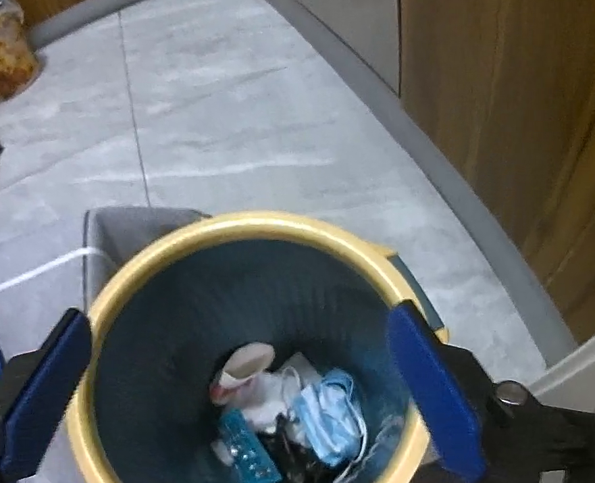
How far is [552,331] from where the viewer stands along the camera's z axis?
0.432 m

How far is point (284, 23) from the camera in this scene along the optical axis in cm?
97.4

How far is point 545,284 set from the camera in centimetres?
41.7

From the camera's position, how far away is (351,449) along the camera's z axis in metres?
0.392

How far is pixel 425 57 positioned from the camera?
0.472m

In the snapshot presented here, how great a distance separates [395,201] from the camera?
636mm

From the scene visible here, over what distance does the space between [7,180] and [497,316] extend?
1.030m

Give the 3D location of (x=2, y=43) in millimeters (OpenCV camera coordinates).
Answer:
(-855, -570, 889)

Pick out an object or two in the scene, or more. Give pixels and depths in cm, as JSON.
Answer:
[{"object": "paper cup", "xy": [245, 365], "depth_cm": 44.7}, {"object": "teal blister strip", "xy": [252, 456], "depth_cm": 41.3}, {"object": "blue face mask", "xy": [333, 419], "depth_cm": 41.1}, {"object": "yellow-rimmed bin", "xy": [107, 463], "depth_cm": 23.7}]

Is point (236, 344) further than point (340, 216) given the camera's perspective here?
No

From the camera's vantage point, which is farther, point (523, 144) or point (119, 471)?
point (523, 144)

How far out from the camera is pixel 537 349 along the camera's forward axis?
481mm

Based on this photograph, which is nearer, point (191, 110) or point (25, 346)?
point (25, 346)

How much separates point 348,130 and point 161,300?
0.510 meters

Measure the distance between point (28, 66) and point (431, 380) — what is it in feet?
4.550

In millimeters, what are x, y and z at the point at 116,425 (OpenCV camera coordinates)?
(-137, 149, 284)

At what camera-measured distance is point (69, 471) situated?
0.825 ft

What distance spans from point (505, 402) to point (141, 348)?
1.065ft
